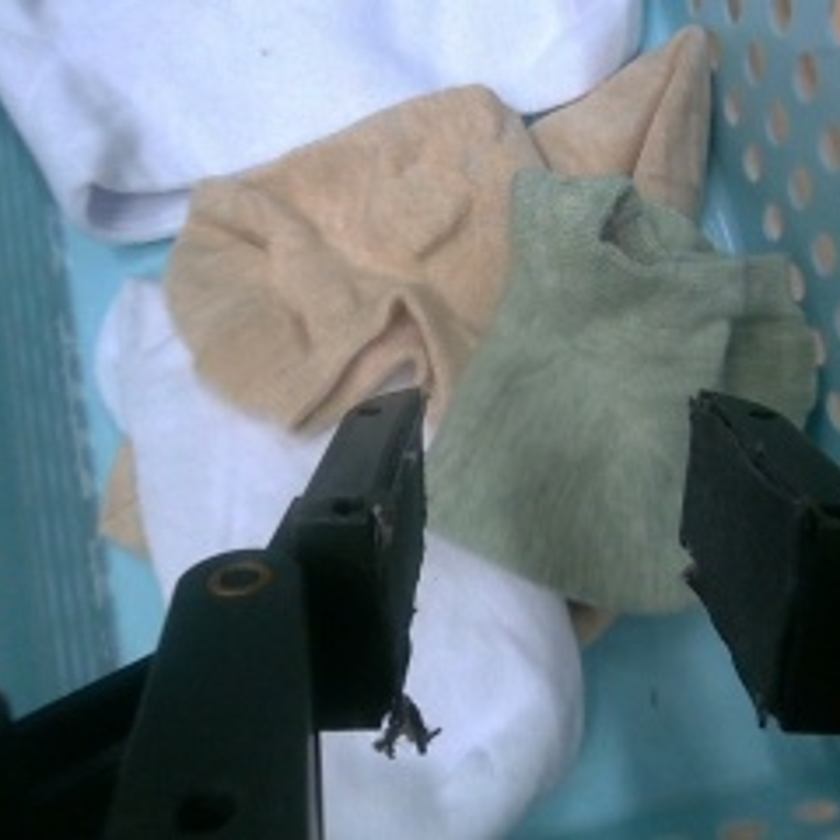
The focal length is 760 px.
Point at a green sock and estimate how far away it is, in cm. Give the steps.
Location: (600, 449)
Opposite edges: (522, 577), (694, 232)
Apparent size = √((694 - 522)² + (577 - 232)²) = 385 px
Real size ≈ 7.8 cm
Depth = focal length · real size / apparent size = 760 · 7.8 / 385 = 15.4 cm
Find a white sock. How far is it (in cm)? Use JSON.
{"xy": [477, 659], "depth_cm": 15.6}
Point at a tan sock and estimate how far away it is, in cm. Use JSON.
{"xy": [327, 292], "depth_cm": 17.1}
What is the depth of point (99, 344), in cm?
19.0
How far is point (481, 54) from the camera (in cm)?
19.8
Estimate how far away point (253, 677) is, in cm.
5.8
